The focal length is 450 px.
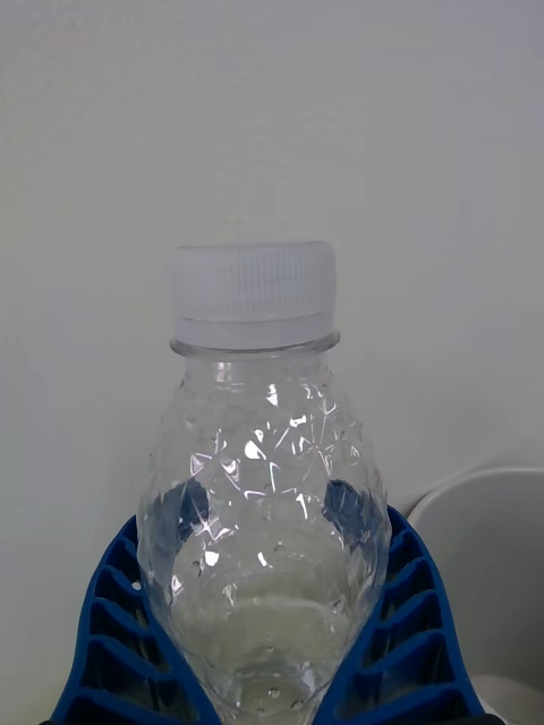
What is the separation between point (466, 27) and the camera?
0.748 feet

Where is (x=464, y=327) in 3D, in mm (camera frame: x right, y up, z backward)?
(125, 24, -288)

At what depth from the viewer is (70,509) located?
0.655 ft

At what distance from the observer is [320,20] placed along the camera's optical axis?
19.5 cm

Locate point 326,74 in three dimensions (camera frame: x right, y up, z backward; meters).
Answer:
(0.026, 0.134, -0.203)

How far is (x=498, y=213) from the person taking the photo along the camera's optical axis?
0.893 feet

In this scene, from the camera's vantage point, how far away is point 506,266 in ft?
0.946

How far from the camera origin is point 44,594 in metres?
0.209

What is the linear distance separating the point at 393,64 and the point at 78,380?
0.210 meters

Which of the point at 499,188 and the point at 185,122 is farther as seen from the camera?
the point at 499,188

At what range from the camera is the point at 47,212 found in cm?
16.9

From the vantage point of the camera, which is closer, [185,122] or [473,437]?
[185,122]

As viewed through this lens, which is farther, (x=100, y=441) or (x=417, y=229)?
(x=417, y=229)

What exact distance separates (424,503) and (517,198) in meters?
0.212

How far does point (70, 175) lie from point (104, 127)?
0.023 metres

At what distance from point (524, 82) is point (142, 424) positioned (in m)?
0.282

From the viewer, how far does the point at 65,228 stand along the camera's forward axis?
0.173 m

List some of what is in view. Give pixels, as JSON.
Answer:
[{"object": "bottle", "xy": [261, 476]}]
